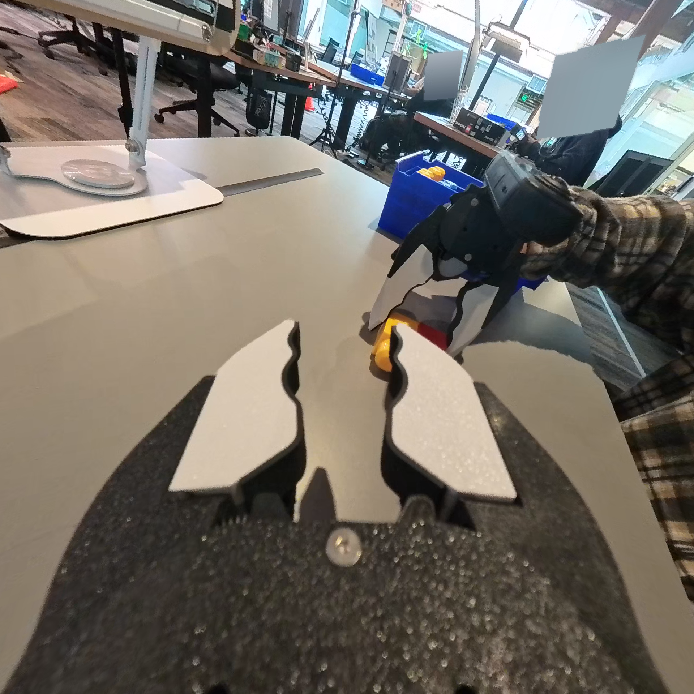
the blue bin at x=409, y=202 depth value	469 millimetres
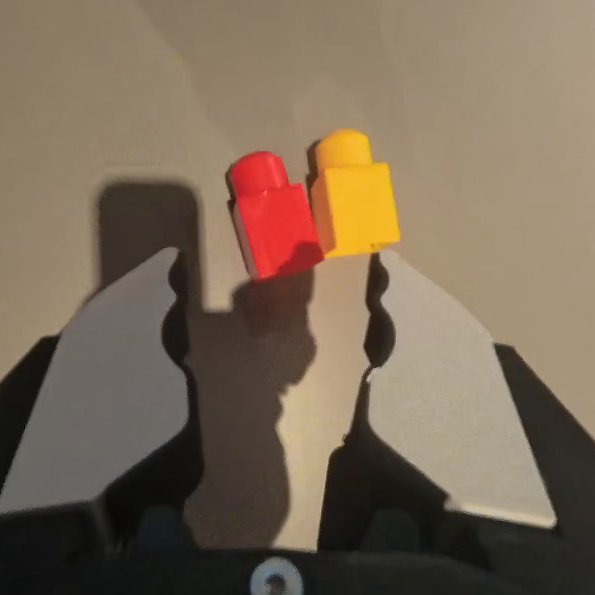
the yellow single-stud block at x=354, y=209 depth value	201 millimetres
